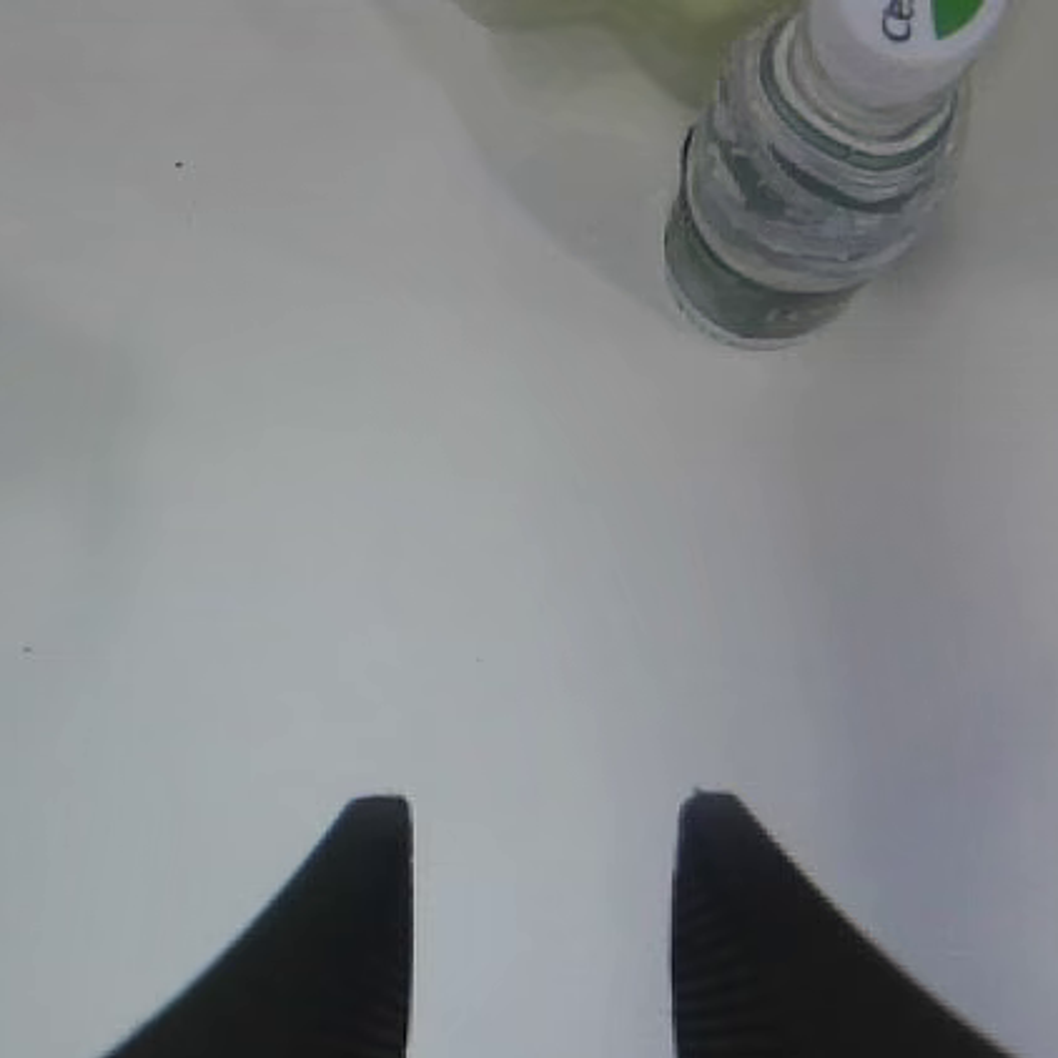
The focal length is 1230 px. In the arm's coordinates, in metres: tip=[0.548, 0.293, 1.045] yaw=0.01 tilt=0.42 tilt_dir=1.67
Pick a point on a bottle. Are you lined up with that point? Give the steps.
Bottle: pixel (826, 144)
Where the gripper would land: (562, 712)
Offset right in the picture ~ 0.052 m
Offset up in the picture ~ 0.125 m
Picture right, in the arm's axes = (cos(yaw), sin(yaw)) = (cos(0.01), sin(0.01)) = (1.000, 0.010)
Picture up, in the arm's axes = (-sin(yaw), cos(yaw)) = (-0.010, 1.000)
Move = offset right * picture right + offset up * picture up = 0.052 * (1.000, 0.010) + 0.125 * (-0.010, 1.000) = (0.051, 0.126) m
Target = tip + move = (0.548, 0.293) + (0.051, 0.126) = (0.599, 0.419) m
Length of the move = sqrt(0.051**2 + 0.126**2) = 0.136 m
Lined up (within 0.02 m)? 0.136 >= 0.02, so no
